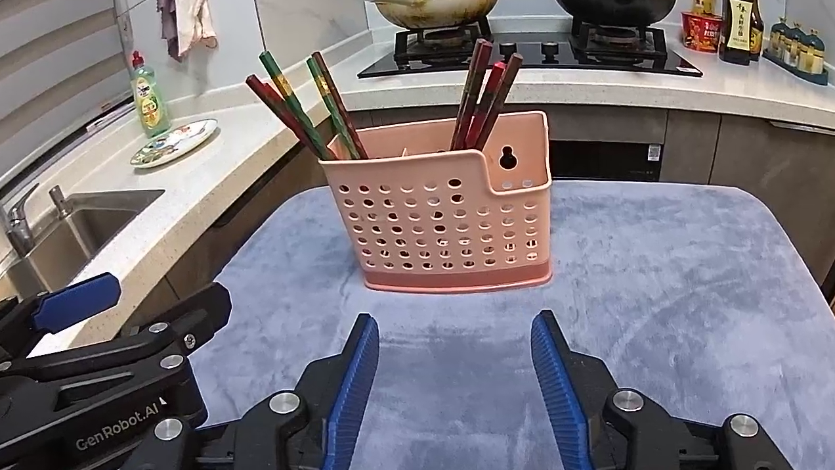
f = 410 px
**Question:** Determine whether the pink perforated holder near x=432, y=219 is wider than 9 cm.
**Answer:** yes

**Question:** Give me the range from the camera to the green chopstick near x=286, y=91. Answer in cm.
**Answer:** Close to 27.2 cm.

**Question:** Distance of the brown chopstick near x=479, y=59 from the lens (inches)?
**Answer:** About 9.8 in from the camera.

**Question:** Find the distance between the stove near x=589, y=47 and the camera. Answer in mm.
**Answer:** About 869 mm from the camera.

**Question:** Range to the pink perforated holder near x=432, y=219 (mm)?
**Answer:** Around 333 mm.

